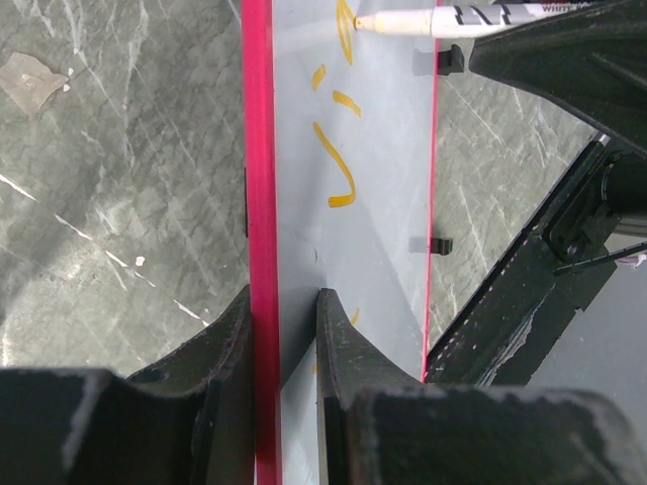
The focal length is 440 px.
Which lies at the greater depth: point (367, 287) or point (257, 157)? Reply in plain English.
For point (367, 287) versus point (257, 157), the deeper object is point (367, 287).
For this image, is point (530, 213) less than 20 centimetres away from the camera?
nope
Camera distance of point (280, 217) in cm? Reply in plain English.
Looking through the camera, point (280, 217) is about 11.4 centimetres away.
Given point (587, 77) and point (120, 151), return the one closer to the camera. Reply in plain English.
Of point (120, 151) and point (587, 77), the one nearer the lens is point (587, 77).
what's the real distance point (53, 234) to point (280, 217)
Give it in cm. Reply in plain English.
The estimated distance from point (280, 217) to point (53, 234) is 23.5 centimetres.
Checking: how far is point (53, 234) from my camera right now in cm? Reply in plain English.
In camera coordinates, point (53, 234) has a depth of 28.0 centimetres.
If you measured straight from point (587, 77) to point (120, 151) with a ruler, what would you get in cm? Reply in plain English.
Point (587, 77) and point (120, 151) are 26.5 centimetres apart.
